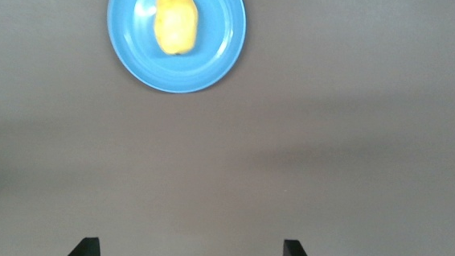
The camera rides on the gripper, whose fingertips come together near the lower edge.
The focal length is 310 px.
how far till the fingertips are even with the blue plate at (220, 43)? ~32.9 cm.
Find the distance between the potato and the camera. ~41.9 cm.
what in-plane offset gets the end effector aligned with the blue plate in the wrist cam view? 2.2 cm to the right, 16.0 cm up.
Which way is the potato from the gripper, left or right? Left.
